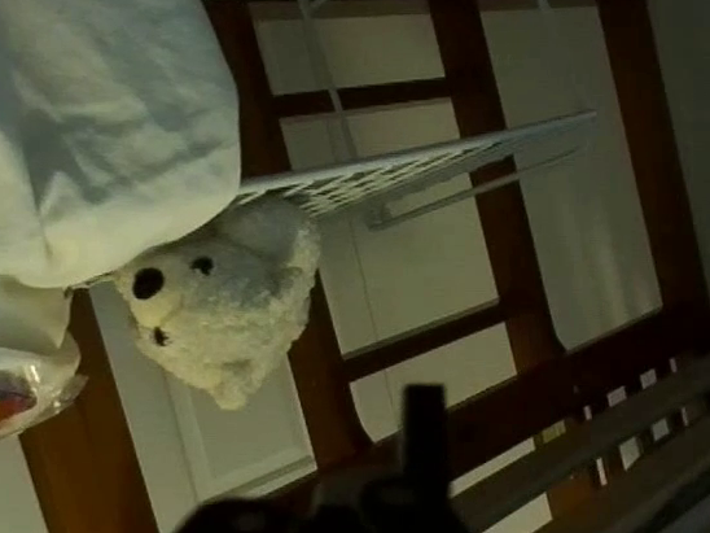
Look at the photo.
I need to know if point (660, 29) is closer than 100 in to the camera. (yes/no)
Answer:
yes
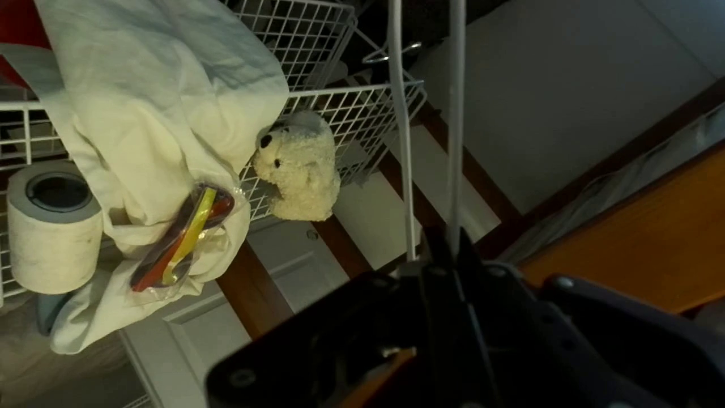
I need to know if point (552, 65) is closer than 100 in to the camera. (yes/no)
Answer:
yes
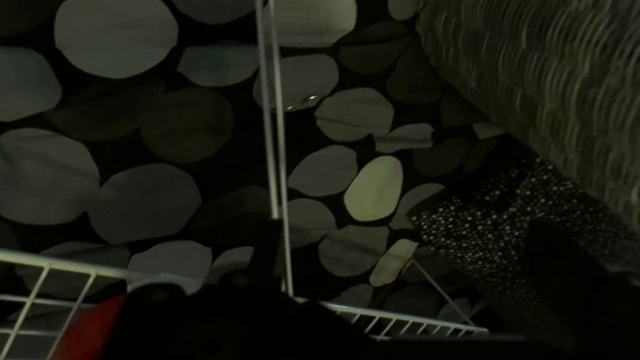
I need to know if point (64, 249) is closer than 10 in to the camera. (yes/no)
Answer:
no
